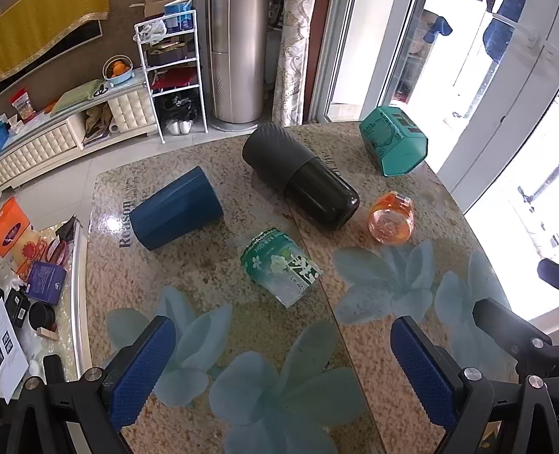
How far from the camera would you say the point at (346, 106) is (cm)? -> That's 170.4 centimetres.
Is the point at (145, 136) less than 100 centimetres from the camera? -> Nope.
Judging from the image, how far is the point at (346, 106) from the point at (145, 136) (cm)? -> 144.0 centimetres or so.
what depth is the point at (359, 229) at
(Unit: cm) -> Approximately 37.5 centimetres.
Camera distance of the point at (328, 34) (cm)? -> Roughly 120.0 centimetres from the viewpoint.
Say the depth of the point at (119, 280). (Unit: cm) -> 30.8 centimetres.
